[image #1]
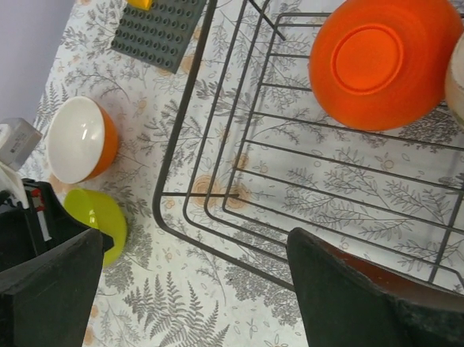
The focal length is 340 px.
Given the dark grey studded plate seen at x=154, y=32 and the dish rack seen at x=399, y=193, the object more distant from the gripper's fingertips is the dark grey studded plate.
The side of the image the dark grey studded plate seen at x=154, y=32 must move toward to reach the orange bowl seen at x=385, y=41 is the right.
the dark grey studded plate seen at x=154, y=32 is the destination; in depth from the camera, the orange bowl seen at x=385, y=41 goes farther
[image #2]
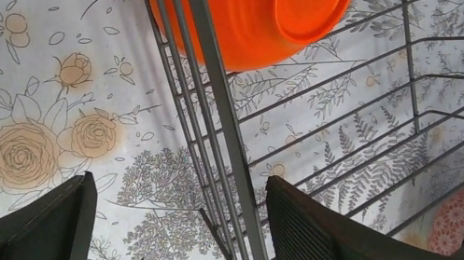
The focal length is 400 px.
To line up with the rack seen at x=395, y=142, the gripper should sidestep right.
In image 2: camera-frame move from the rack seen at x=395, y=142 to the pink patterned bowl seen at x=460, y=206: 5 centimeters to the right, 5 centimeters down and 1 centimeter back
